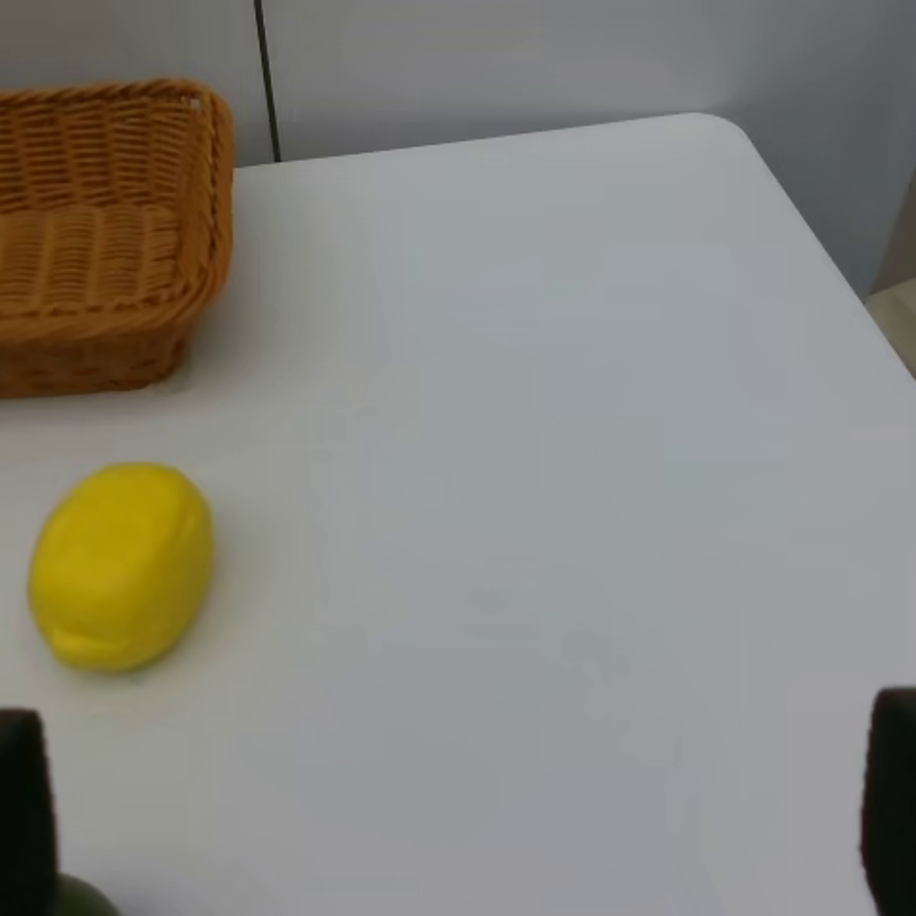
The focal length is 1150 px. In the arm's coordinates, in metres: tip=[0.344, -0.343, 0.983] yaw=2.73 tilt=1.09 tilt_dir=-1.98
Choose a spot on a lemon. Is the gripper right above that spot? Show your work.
Lemon: pixel (121, 565)
Where the gripper would land: below the image
Offset right in the image: about -0.108 m
Offset up in the image: about 0.180 m
Image right, in the arm's axes = (cos(yaw), sin(yaw)) = (cos(2.73), sin(2.73)) = (-0.916, 0.400)
Image up, in the arm's axes = (-sin(yaw), cos(yaw)) = (-0.400, -0.916)
Move = offset right * image right + offset up * image up = -0.108 * (-0.916, 0.400) + 0.180 * (-0.400, -0.916) = (0.027, -0.208) m
New position = tip + move = (0.344, -0.343) + (0.027, -0.208) = (0.371, -0.551) m
Distance to move = sqrt(0.027^2 + (-0.208)^2) = 0.210 m
Lined up (within 0.02 m)? 0.210 >= 0.02, so no
